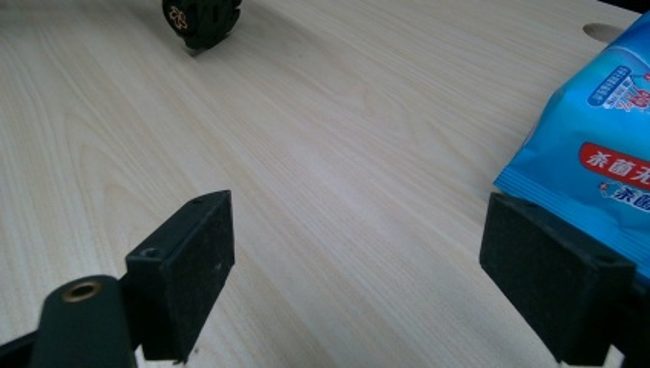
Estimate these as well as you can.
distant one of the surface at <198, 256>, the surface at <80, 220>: The surface at <80, 220>
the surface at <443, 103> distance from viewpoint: 24.6 cm
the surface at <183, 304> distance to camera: 6.8 cm
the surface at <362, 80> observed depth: 26.3 cm
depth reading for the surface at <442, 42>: 30.8 cm
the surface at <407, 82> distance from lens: 26.3 cm
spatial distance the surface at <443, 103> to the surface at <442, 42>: 9.7 cm
